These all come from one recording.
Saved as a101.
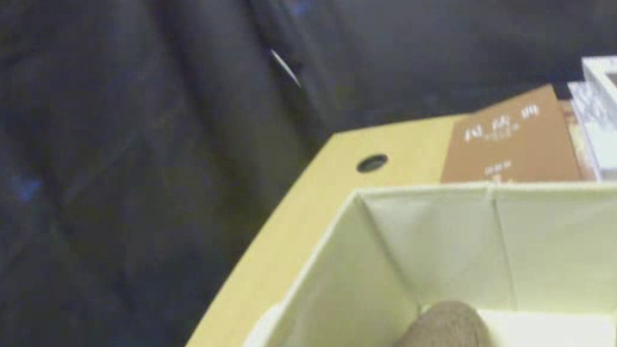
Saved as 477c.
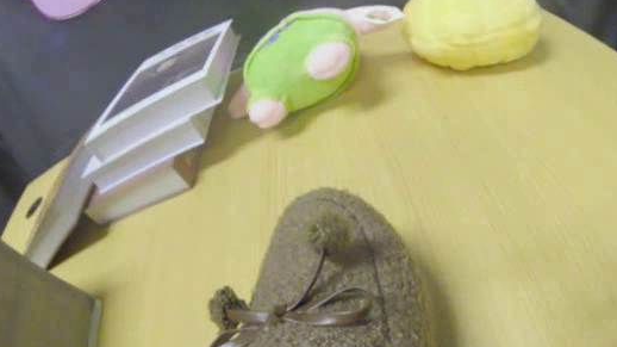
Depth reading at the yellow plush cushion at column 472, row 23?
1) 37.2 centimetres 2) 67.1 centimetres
1
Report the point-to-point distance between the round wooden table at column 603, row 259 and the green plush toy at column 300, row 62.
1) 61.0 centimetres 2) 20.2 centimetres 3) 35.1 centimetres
3
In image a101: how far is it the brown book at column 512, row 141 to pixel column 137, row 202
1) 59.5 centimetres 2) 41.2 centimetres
1
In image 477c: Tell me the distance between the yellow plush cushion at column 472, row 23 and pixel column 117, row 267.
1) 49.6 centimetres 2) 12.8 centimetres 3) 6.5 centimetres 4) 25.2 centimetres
1
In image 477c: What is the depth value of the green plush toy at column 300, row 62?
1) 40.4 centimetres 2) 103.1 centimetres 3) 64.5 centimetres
1
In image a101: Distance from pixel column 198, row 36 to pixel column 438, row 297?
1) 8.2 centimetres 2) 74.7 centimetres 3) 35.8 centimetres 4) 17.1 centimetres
2
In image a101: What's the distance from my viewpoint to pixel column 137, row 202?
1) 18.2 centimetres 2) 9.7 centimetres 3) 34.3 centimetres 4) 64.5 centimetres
4
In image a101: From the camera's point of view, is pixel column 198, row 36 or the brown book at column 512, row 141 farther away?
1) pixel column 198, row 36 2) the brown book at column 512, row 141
1
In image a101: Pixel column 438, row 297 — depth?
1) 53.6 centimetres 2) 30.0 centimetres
2
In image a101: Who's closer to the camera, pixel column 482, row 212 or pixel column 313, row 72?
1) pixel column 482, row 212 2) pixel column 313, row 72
1
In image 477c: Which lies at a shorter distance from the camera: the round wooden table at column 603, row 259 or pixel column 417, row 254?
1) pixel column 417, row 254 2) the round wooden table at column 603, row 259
2
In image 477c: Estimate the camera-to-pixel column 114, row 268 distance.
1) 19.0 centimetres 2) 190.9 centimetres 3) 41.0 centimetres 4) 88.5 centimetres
3
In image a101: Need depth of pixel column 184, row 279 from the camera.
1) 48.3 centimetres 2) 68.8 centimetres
2
